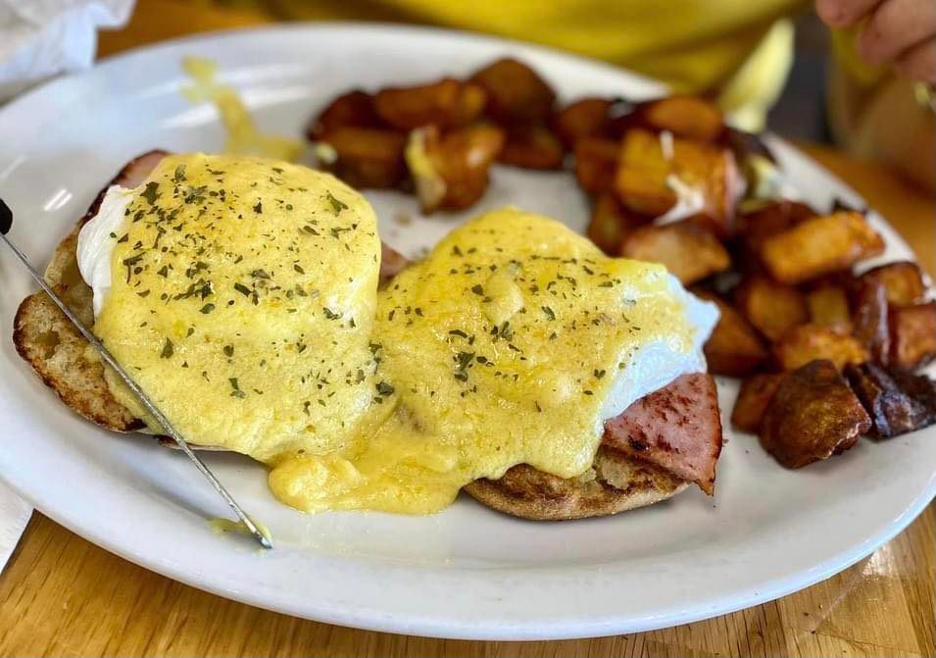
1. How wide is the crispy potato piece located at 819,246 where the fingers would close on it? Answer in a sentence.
The crispy potato piece located at 819,246 is approximately 0.8 in in width.
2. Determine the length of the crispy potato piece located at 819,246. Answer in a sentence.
End to end, the crispy potato piece located at 819,246 spans about 1.6 in.
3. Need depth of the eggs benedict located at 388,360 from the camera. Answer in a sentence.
The scene depth at the eggs benedict located at 388,360 is 13.7 in.
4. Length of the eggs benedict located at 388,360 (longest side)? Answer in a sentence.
Taking its longest dimension, the eggs benedict located at 388,360 measures about 7.7 in.
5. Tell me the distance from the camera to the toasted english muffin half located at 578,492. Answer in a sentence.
Seen from the camera, the toasted english muffin half located at 578,492 lies at a depth of 13.5 in.
